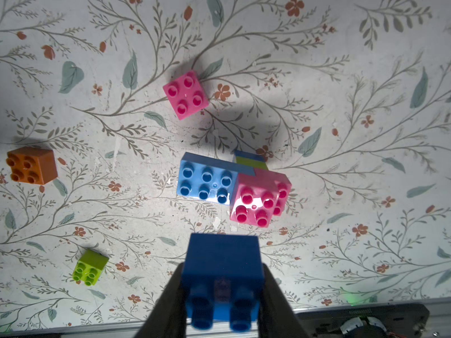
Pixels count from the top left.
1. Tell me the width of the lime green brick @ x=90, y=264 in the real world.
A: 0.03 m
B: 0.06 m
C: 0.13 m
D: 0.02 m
A
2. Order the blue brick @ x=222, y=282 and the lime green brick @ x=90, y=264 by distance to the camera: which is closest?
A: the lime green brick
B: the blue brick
B
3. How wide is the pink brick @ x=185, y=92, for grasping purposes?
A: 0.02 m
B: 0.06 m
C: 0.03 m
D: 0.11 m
C
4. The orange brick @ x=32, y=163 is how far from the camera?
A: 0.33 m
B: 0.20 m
B
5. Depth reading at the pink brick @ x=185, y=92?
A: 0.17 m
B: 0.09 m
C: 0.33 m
A
